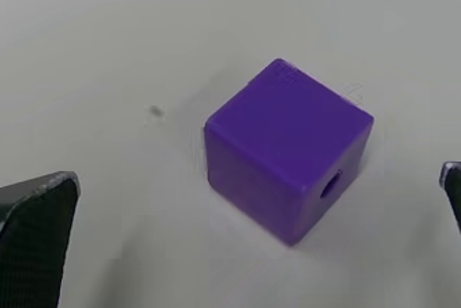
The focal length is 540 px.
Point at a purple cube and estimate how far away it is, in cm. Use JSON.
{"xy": [287, 149], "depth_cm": 11.8}
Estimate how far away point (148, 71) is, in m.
0.171
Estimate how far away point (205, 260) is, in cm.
13.3
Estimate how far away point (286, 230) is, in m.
0.127
